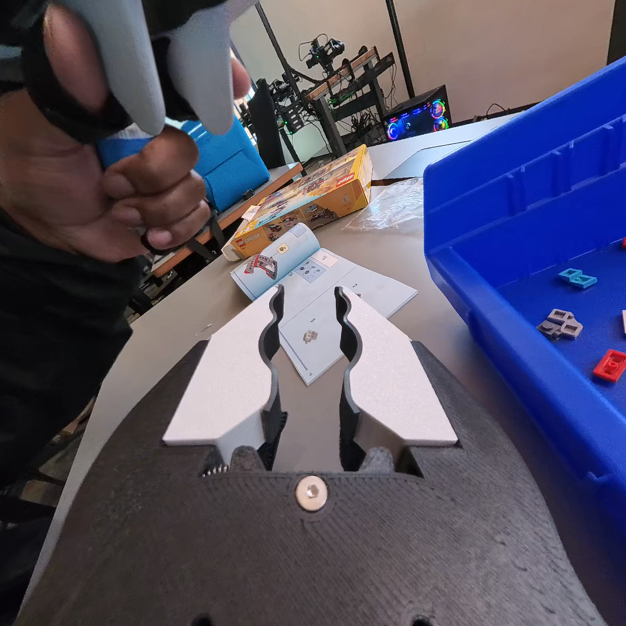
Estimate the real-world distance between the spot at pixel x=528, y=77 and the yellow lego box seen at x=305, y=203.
About 267.2 centimetres.
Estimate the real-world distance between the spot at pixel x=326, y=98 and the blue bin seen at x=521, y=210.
About 287.2 centimetres.
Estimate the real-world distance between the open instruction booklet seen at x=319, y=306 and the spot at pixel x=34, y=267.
About 22.2 centimetres.
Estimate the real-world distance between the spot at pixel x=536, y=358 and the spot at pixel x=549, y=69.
About 287.4 centimetres.
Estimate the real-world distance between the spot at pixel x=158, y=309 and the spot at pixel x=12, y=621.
About 46.9 centimetres.
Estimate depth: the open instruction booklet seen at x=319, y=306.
About 29.0 centimetres.
